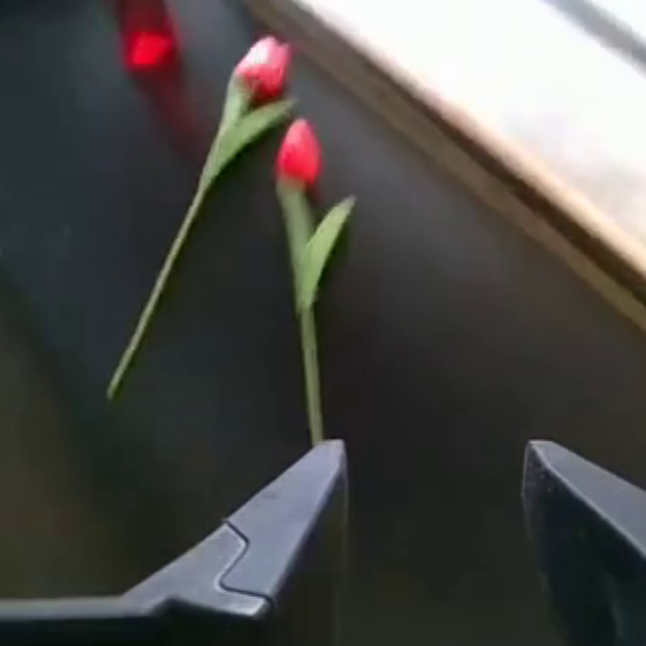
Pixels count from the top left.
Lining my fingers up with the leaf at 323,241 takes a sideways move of 6 centimeters left.
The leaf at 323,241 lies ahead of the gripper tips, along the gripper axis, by 42 centimeters.
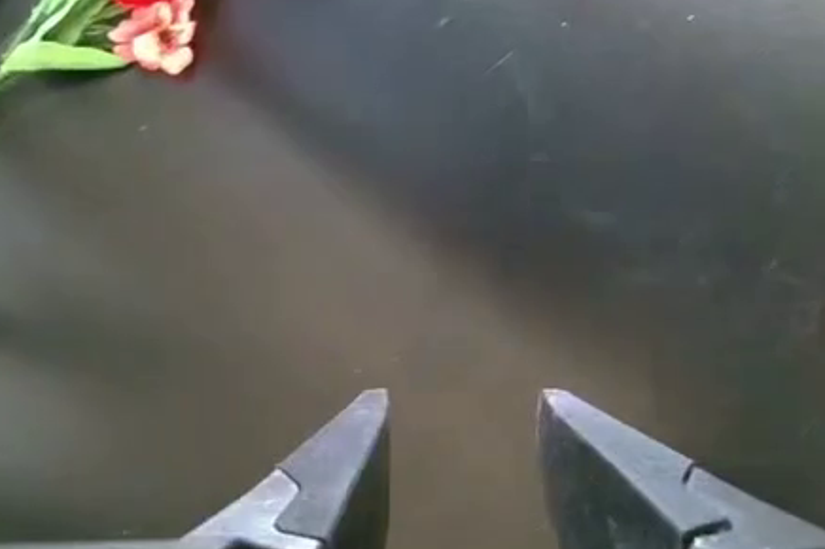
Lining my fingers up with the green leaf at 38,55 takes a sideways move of 24 centimeters left.
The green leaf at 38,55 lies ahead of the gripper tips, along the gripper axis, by 30 centimeters.
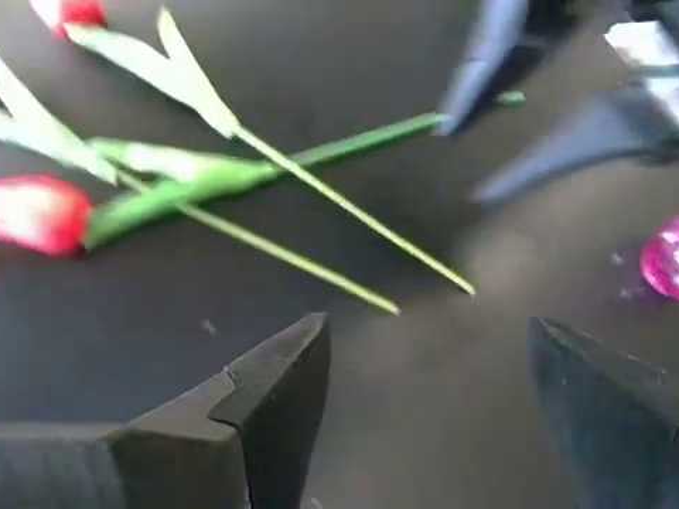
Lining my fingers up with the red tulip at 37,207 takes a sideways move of 21 centimeters left.
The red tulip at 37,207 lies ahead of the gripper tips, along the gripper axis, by 15 centimeters.
